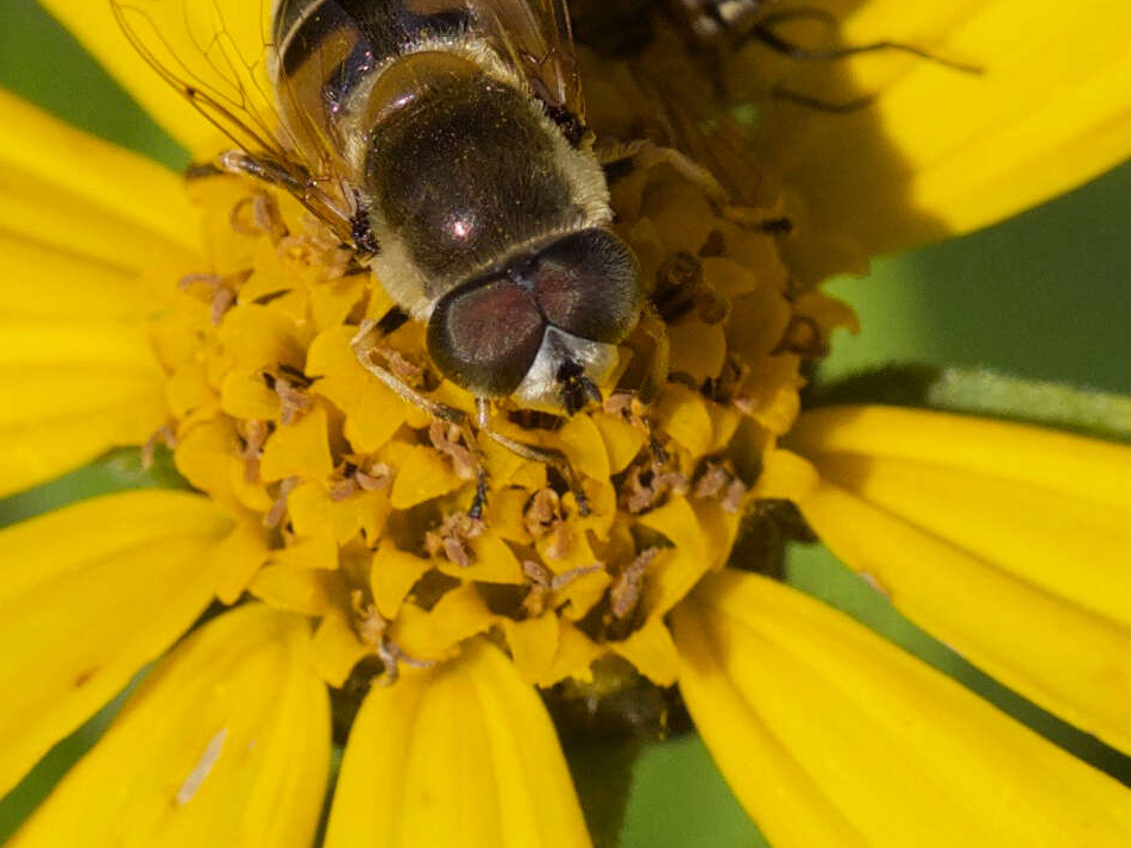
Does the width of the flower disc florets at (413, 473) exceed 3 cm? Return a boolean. False
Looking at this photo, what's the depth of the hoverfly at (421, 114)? The picture puts the hoverfly at (421, 114) at a depth of 6.7 cm.
